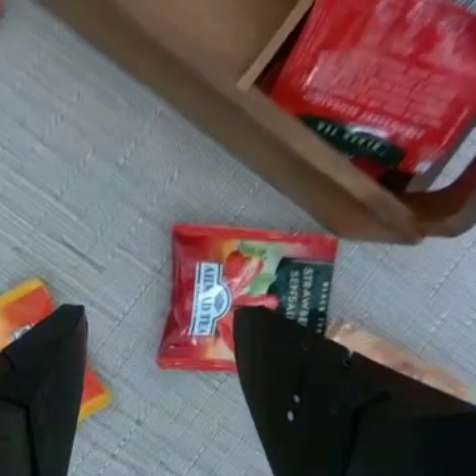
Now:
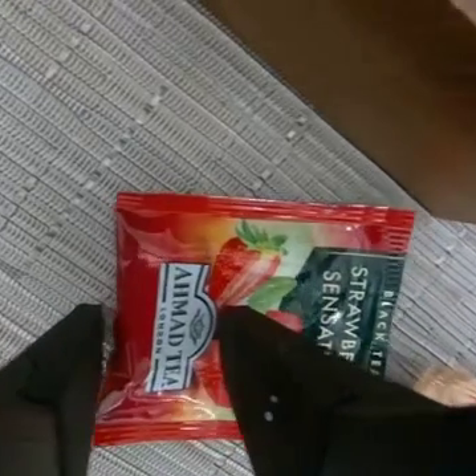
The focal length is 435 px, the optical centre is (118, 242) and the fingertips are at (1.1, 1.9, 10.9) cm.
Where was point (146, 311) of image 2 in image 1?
[189, 289]
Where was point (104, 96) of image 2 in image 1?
[148, 174]
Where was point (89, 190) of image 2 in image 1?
[140, 222]
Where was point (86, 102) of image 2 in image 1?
[139, 177]
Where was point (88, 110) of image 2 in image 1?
[140, 181]
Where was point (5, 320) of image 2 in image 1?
[93, 294]
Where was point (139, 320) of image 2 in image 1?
[185, 293]
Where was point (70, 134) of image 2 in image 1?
[131, 193]
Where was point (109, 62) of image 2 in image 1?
[151, 157]
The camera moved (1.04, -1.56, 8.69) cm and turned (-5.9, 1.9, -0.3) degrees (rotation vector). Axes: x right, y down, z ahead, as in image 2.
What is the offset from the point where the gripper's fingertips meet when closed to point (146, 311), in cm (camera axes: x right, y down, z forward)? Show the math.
Match in image 1: (189, 289)
Lens distortion: small
Corrected for the turn = (189, 289) rotated by (5.9, -1.9, 0.3) degrees = (174, 244)
Disparity in y = 244 − 311 = -67 px
Pixels from centre = 244 − 242 = 2 px
Depth = (focal length × move down − pixels from centre × move ahead) / disparity = (435 × (-1.56) − 2 × 8.69) / (-67) = (-678.6 − 17.38) / (-67) = -695.98 / (-67) = 10.4 cm
Right of the camera = (x − centre x) × depth / focal length = (146 − 118) × 10.4 / 435 = 0.7 cm
Down from the camera = (y − centre y) × depth / focal length = (311 − 242) × 10.4 / 435 = 1.6 cm
Offset = (right, down, depth) − fingertips = (0.7, 1.6, 10.4) − (1.1, 1.9, 10.9) = (-0.4, -0.3, -0.5) cm
If I closed now, would that point be between the fingertips? yes
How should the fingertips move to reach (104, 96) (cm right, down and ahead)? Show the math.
Match in image 1: (148, 174)
Lens distortion: small
Corrected for the turn = (148, 174) rotated by (5.9, -1.9, 0.3) degrees = (134, 127)
Disparity in y = 127 − 96 = 31 px
Pixels from centre = 127 − 242 = -115 px
Depth = (focal length × move down − pixels from centre × move ahead) / disparity = (435 × (-1.56) − (-115) × 8.69) / 31 = (-678.6 − (-999.35)) / 31 = 320.75 / 31 = 10.3 cm
Right of the camera = (x − centre x) × depth / focal length = (104 − 118) × 10.3 / 435 = -0.3 cm
Down from the camera = (y − centre y) × depth / focal length = (96 − 242) × 10.3 / 435 = -3.5 cm
Offset = (right, down, depth) − fingertips = (-0.3, -3.5, 10.3) − (1.1, 1.9, 10.9) = (-1.4, -5.4, -0.6) cm
If I closed now, would that point be between the fingertips? no
